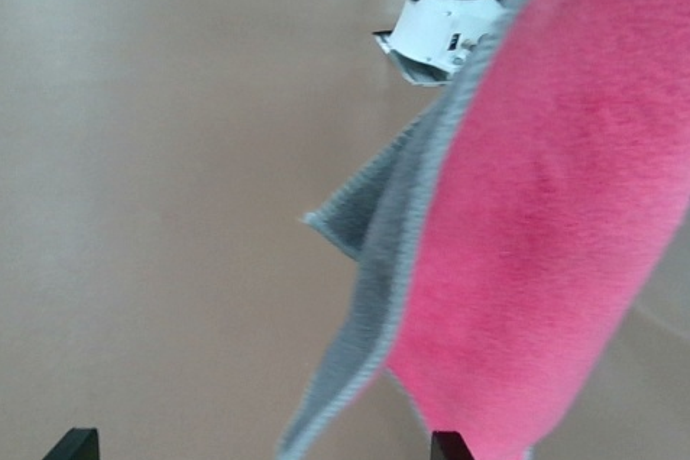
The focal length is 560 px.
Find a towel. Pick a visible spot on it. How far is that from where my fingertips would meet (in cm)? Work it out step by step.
Where the fingertips would meet: pixel (267, 442), depth ≈ 16.4 cm
Towel: pixel (560, 239), depth ≈ 19.2 cm
Forward = object depth - fingertip depth = 19.2 - 16.4 = 2.8 cm
Right of the fingertips ≈ 9.9 cm
Down from the fingertips ≈ -5.9 cm
Total distance = sqrt(forward^2 + right^2 + down^2) = sqrt(2.8^2 + 9.9^2 + (-5.9)^2) = 11.9 cm
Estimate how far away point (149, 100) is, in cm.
73.4
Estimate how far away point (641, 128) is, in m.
0.168
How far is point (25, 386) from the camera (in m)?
0.427
